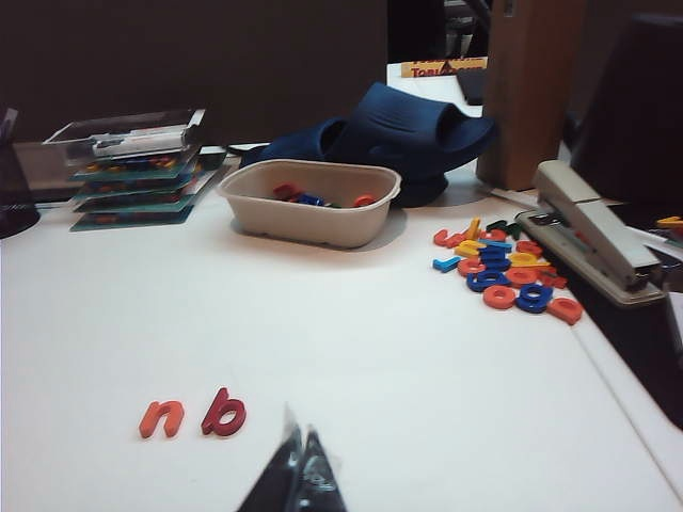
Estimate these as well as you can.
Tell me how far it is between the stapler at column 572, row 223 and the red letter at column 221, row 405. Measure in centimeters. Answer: I'd say 31.4 centimeters.
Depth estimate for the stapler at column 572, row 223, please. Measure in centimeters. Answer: 41.2 centimeters.
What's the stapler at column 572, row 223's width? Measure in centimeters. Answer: Just about 5.1 centimeters.
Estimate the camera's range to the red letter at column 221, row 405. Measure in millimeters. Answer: Close to 300 millimeters.
